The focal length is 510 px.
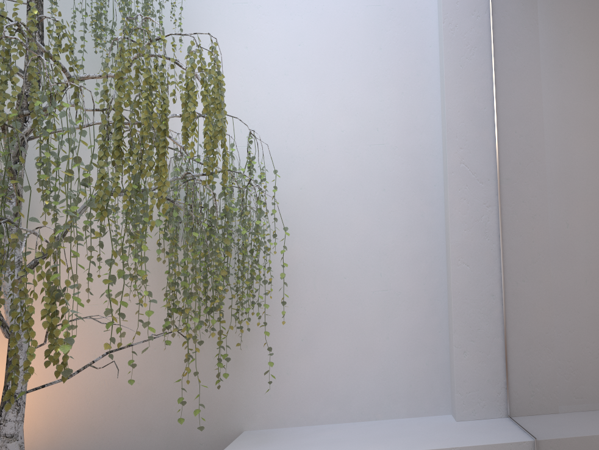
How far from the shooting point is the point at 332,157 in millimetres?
3145

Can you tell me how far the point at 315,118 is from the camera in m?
3.20

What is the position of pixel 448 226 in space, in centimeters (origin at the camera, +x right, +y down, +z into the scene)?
(83, 0, 285)

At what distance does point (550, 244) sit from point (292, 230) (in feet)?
5.22

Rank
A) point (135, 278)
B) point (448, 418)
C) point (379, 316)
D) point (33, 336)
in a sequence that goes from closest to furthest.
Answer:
point (33, 336) → point (135, 278) → point (448, 418) → point (379, 316)

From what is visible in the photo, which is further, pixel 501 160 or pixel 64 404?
pixel 64 404

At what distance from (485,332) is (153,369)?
72.4 inches

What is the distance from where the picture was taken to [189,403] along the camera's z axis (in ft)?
9.96

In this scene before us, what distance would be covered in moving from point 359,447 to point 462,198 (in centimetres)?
142

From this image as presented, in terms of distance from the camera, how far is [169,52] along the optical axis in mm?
3386

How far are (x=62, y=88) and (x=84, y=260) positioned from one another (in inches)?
53.6

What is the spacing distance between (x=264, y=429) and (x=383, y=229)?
1.30 metres

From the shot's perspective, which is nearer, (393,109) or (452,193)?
(452,193)

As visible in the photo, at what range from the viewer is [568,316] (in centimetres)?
168

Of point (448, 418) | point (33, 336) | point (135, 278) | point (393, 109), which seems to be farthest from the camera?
point (393, 109)

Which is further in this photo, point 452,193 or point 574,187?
point 452,193

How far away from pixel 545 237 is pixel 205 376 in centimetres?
201

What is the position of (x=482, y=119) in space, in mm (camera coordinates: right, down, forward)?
(1020, -617, 2857)

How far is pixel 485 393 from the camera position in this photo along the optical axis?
103 inches

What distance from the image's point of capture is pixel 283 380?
117 inches

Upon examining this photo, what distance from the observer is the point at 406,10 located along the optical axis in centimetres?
323

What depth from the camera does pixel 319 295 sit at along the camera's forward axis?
3023mm

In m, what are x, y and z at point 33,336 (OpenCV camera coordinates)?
(-0.75, 0.34, 1.76)
